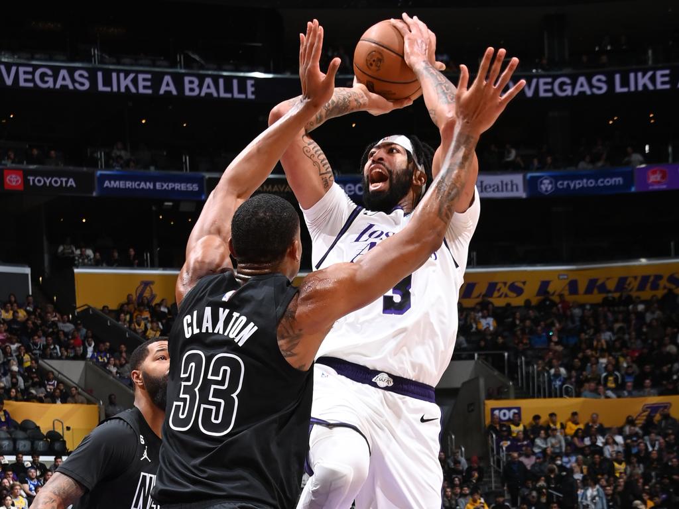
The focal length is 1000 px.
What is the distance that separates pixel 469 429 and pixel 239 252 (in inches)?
872

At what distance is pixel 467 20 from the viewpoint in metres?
33.8

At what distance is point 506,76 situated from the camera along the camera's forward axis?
13.3ft

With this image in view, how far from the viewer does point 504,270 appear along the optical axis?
101ft

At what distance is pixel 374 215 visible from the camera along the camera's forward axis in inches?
232

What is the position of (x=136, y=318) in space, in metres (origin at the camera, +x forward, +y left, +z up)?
(26.62, 5.38, -1.70)

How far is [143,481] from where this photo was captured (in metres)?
4.81

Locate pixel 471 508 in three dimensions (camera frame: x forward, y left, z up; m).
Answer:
(18.48, -2.44, -4.68)

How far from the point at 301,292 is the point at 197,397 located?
0.52 metres

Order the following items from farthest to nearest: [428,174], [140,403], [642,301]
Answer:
[642,301], [428,174], [140,403]

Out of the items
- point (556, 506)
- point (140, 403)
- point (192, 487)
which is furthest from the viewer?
point (556, 506)

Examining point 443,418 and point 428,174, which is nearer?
point 428,174

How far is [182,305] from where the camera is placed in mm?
3773

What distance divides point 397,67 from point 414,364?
6.47ft

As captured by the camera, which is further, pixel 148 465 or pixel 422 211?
pixel 148 465

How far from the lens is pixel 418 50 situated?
18.8ft

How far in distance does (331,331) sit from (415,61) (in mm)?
1586

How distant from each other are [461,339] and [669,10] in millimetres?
14827

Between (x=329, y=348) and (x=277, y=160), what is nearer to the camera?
(x=277, y=160)

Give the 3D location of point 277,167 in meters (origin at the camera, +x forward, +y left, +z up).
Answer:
(30.20, 1.87, 2.63)

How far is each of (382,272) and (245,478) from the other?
0.86 metres

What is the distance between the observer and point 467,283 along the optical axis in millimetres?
30625

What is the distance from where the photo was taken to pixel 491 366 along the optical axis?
26625 mm
